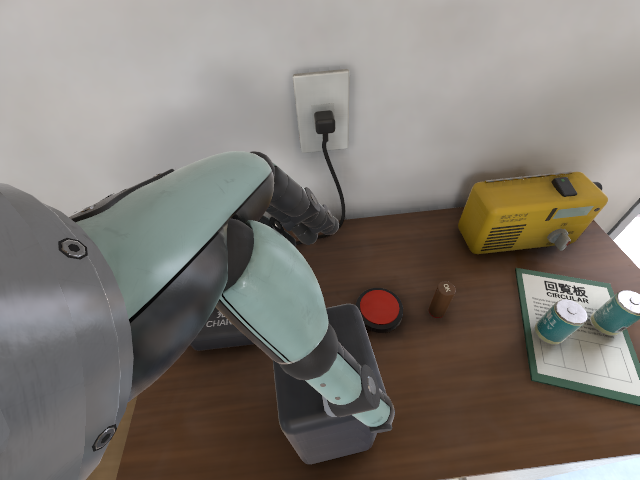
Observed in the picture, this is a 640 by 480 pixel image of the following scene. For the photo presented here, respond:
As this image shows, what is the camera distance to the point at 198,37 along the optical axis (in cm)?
35.6

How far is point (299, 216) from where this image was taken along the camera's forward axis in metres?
0.177

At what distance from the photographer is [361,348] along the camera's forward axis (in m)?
0.249

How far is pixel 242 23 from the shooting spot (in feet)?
1.150

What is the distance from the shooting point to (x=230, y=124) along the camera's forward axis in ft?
1.427

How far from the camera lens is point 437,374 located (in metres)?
0.396

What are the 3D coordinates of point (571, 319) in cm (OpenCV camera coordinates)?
(28.9, 9.1, 36.9)

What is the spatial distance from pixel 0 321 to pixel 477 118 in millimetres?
536

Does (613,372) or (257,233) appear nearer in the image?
(257,233)

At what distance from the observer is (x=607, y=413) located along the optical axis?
359 millimetres

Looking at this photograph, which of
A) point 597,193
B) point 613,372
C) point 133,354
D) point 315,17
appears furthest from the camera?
point 597,193

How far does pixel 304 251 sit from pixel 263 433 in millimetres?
267

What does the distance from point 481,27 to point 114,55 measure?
0.422 m

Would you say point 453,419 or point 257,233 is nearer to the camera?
point 257,233

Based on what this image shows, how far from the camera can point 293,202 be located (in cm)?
16.0

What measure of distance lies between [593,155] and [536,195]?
193 millimetres

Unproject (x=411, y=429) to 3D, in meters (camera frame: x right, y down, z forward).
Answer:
(0.102, 0.212, 0.359)

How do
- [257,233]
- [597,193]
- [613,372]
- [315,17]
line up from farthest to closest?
[597,193], [613,372], [315,17], [257,233]

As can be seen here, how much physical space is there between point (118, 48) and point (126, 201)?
0.390m

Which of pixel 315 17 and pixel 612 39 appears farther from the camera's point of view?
pixel 612 39

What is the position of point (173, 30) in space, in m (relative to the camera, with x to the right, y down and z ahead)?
(-0.159, -0.228, 0.349)

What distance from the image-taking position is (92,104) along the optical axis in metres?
0.398

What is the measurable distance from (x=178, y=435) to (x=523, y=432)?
0.385 metres
